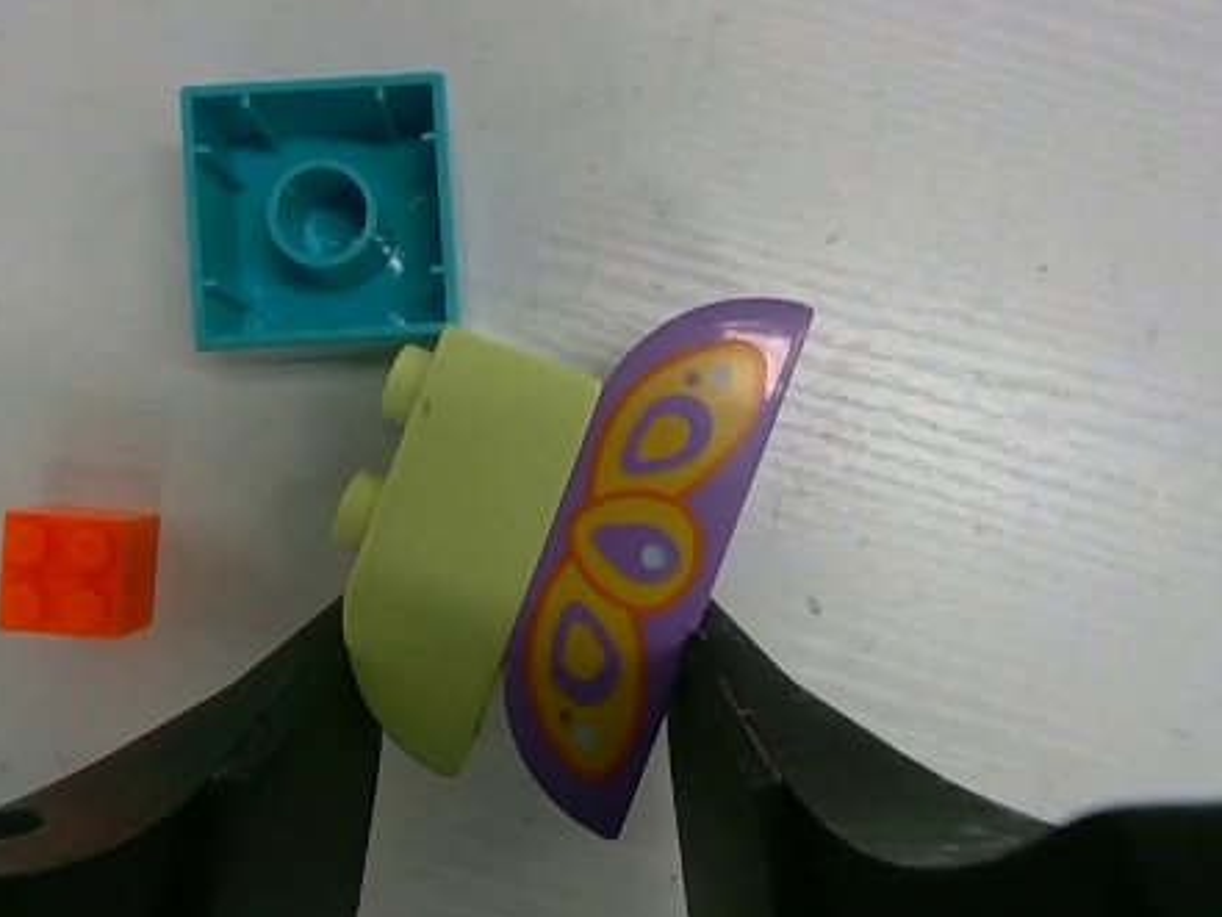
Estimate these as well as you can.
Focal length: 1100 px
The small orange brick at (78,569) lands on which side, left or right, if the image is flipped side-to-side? right
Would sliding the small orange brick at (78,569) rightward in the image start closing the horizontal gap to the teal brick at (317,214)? yes
